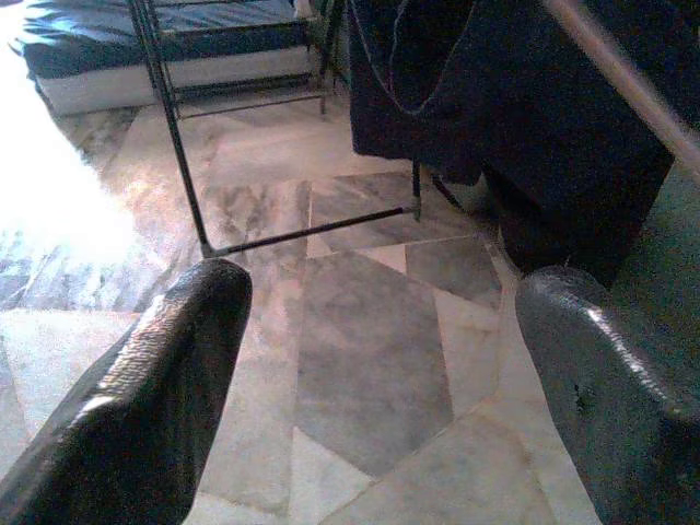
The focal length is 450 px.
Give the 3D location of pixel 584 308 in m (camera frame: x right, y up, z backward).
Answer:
(0.039, -0.008, -0.075)

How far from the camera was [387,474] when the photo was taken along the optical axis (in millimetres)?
765

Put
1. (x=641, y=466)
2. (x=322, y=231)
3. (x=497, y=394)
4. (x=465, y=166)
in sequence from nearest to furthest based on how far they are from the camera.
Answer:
(x=641, y=466) < (x=465, y=166) < (x=497, y=394) < (x=322, y=231)

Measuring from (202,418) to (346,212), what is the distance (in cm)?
113.7

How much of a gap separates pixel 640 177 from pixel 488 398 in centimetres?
52.6

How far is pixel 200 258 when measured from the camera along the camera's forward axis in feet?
3.466

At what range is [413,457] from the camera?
78.9cm

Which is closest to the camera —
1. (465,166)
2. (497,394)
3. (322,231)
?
(465,166)

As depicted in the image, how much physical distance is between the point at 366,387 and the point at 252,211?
569 mm

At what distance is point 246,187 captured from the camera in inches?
48.83

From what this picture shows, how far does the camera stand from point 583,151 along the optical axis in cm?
49.3

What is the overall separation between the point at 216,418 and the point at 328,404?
0.795 meters

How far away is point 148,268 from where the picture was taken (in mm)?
1024

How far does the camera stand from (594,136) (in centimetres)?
47.1

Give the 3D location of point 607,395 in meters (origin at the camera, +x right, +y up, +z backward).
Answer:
(0.038, -0.020, -0.067)

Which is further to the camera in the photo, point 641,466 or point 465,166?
point 465,166

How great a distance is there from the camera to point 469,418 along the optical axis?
33.32 inches

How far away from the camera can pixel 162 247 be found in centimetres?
107.2

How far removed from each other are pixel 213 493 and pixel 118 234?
26.53 inches

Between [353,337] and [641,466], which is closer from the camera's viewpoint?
[641,466]

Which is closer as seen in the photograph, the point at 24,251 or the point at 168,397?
the point at 168,397

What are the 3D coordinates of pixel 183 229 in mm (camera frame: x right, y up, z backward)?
(-428, 79, -1117)

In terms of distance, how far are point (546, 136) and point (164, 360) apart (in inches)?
20.55
